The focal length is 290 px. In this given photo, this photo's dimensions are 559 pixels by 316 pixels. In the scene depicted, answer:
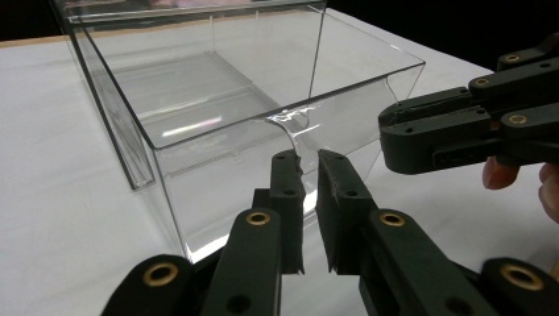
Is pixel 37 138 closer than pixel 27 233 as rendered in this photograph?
No

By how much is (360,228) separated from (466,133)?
0.074m

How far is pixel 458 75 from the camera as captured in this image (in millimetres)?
405

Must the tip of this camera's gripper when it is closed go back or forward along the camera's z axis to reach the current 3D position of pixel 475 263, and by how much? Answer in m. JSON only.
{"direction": "forward", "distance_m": 0.067}

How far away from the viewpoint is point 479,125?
4.32 inches

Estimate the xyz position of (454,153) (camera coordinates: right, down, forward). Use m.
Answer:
(0.071, -0.002, 0.117)

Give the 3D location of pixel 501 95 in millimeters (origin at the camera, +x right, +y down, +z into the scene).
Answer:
(101, -29, 129)

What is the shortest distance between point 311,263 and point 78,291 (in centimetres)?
12.7

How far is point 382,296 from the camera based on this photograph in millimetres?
60

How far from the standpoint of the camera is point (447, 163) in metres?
0.119

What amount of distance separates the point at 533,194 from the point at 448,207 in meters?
0.083

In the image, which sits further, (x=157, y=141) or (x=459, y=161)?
(x=157, y=141)

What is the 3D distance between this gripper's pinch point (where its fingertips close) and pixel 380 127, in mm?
48

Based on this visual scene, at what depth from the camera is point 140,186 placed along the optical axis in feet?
0.661

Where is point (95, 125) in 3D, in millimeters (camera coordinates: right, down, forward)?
(-161, -29, 249)

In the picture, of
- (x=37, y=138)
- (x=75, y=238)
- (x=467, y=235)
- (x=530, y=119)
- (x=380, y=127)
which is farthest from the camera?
(x=37, y=138)

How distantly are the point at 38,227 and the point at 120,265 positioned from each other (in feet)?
0.201

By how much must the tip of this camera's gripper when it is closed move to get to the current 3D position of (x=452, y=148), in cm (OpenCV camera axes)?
(6.0, -1.2, 0.1)

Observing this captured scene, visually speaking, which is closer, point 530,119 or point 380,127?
point 530,119

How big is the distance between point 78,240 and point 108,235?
16 mm

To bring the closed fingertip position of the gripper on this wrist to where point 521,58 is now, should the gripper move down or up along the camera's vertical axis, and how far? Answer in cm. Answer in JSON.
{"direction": "up", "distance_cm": 5.5}

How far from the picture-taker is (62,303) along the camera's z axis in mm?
143

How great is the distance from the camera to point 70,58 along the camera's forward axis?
337 millimetres

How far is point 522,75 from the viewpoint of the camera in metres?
0.125

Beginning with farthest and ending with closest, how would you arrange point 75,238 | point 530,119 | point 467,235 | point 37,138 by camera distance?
point 37,138
point 467,235
point 75,238
point 530,119

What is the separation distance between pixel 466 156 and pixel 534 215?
0.531ft

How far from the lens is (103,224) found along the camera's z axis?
0.178 m
